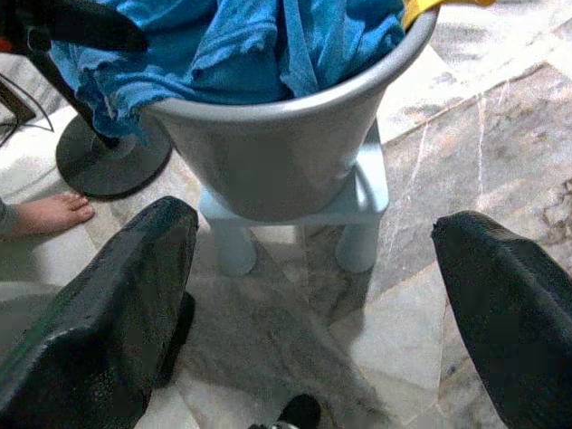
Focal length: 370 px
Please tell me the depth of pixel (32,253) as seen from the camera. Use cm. About 87 cm.
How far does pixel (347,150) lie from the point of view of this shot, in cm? About 42 cm.
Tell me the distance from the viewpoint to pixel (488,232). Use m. About 0.08 m.
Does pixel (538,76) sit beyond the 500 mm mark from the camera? Yes.
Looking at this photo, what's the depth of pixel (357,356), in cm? About 75 cm.
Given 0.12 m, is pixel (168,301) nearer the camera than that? Yes.
